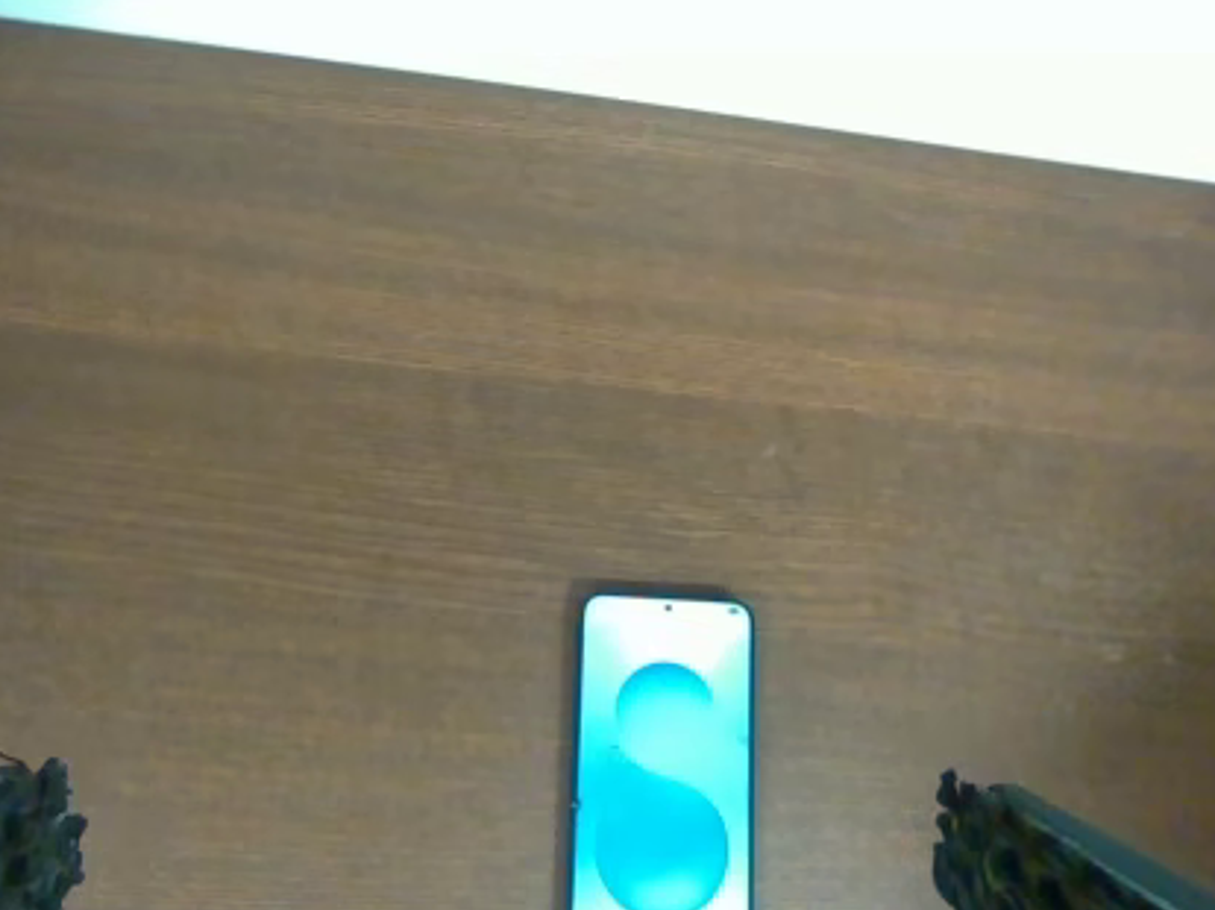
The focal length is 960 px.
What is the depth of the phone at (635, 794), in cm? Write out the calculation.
Real size ≈ 7.5 cm
Opposite edges: (573, 794), (752, 794)
Apparent size = 752 - 573 = 179 px
Distance from the camera = focal length * real size / apparent size = 960 * 7.5 / 179 = 40.2 cm
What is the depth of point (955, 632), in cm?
43.2
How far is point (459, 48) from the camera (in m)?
0.44
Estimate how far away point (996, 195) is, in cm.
48.5
